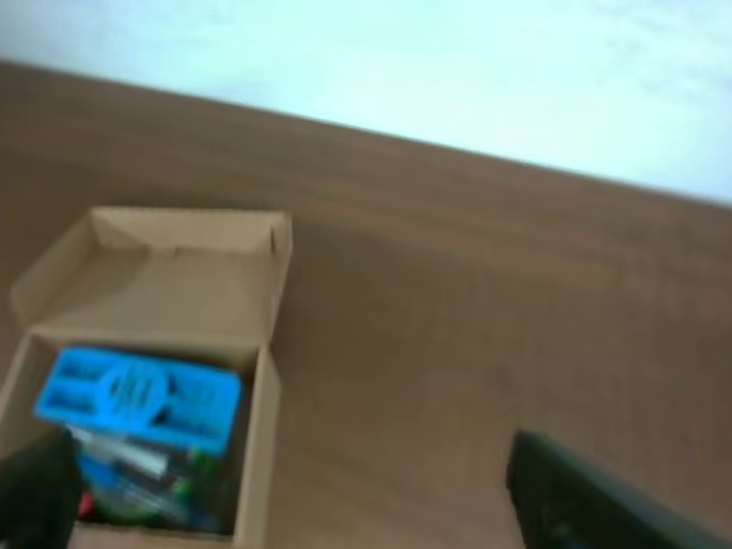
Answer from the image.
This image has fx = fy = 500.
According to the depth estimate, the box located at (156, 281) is 0.438 metres from the camera.
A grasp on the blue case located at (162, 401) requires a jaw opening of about 0.056 metres.
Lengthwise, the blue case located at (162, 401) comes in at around 0.143 metres.
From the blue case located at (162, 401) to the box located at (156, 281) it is 0.128 metres.
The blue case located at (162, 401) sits 0.345 metres from the camera.
